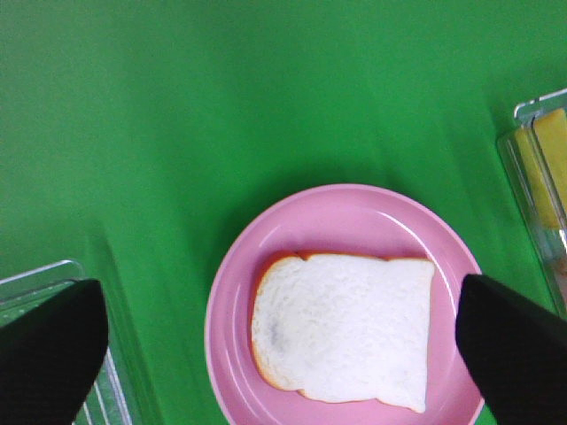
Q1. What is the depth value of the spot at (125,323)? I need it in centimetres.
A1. 31.8

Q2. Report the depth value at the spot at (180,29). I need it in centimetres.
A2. 33.9

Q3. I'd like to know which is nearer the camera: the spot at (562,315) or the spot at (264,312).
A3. spot at (264,312)

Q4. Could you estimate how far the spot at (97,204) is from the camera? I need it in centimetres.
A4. 32.2

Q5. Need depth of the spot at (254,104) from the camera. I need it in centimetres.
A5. 34.3

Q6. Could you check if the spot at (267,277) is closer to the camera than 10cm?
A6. no

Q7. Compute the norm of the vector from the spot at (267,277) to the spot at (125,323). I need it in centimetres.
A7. 10.9

